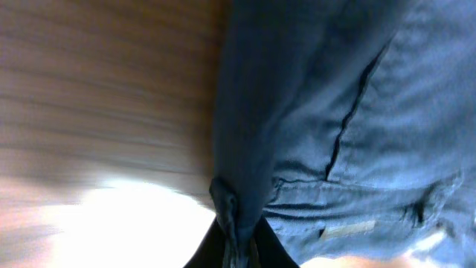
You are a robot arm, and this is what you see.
Prompt: Test item: indicate whether the navy cloth seen at <344, 126> is located left or right of the gripper.
Response: right

Prompt: Advance the TCP 3cm along its approach direction: would it remain short of the navy cloth seen at <344, 126>?
Response: No.

